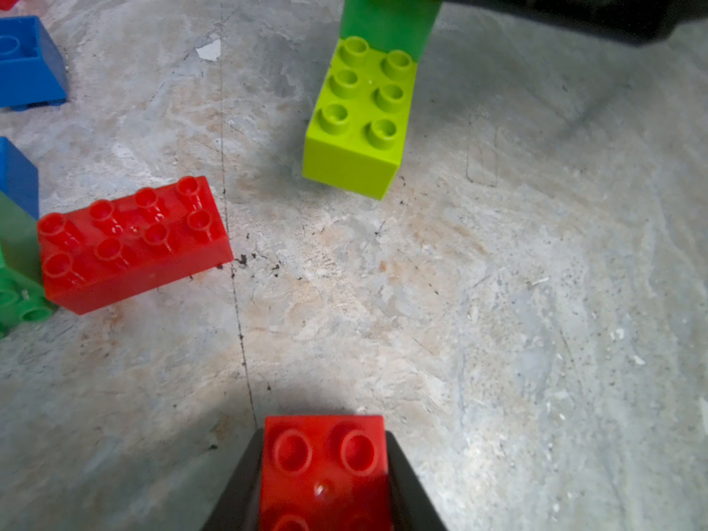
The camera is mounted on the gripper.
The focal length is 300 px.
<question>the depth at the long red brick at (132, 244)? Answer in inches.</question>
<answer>4.1 inches</answer>
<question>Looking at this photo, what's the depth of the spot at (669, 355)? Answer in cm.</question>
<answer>15.7 centimetres</answer>
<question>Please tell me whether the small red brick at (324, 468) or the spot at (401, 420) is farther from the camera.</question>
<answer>the spot at (401, 420)</answer>
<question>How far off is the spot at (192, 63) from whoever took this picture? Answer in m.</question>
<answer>0.170 metres</answer>
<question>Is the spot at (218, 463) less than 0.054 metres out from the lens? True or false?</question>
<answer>false</answer>
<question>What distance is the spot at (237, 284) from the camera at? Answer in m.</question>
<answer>0.123 metres</answer>
